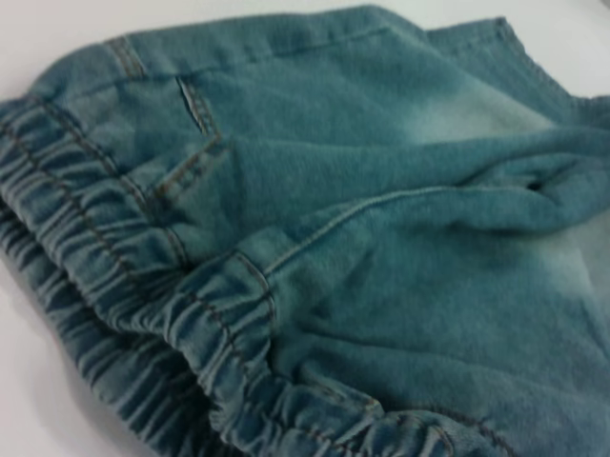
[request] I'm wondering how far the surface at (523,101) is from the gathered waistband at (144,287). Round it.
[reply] roughly 39 centimetres
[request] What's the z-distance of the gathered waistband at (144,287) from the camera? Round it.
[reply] The gathered waistband at (144,287) sits about 21 centimetres away.
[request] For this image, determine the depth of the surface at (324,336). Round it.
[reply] About 24 centimetres.
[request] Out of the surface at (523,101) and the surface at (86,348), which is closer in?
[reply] The surface at (86,348), it seems.
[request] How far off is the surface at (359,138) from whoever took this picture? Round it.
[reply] 34 centimetres from the camera.
